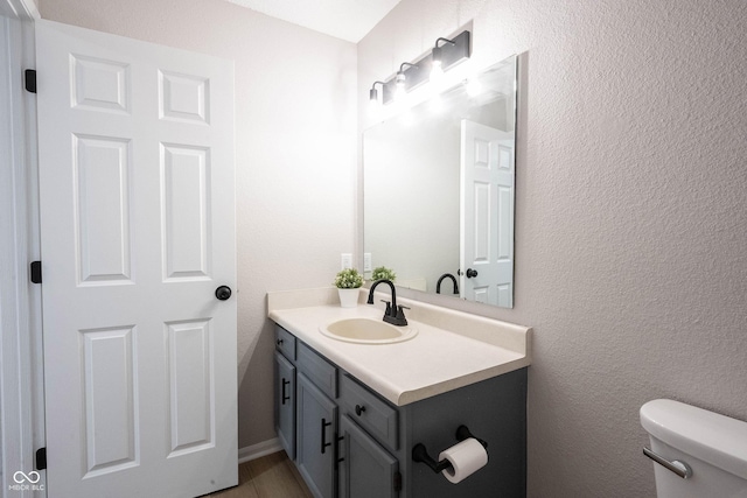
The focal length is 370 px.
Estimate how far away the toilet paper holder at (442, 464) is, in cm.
102.4
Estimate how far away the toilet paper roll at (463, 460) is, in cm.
98.0
